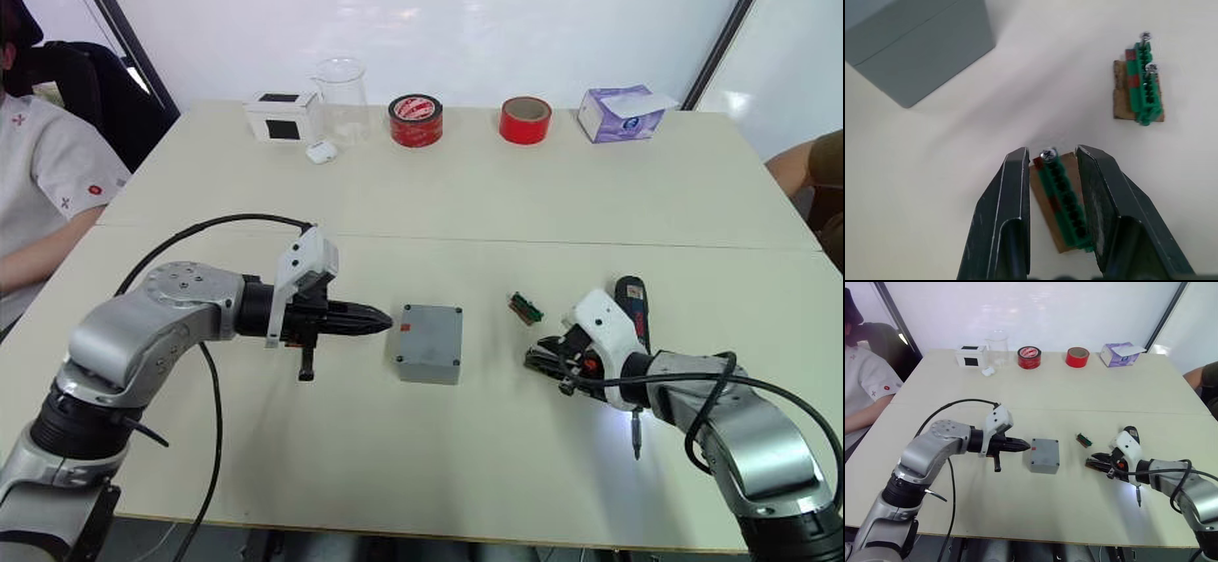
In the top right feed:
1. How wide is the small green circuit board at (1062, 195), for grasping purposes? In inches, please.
0.5 inches
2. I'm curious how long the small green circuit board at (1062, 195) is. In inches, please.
1.8 inches
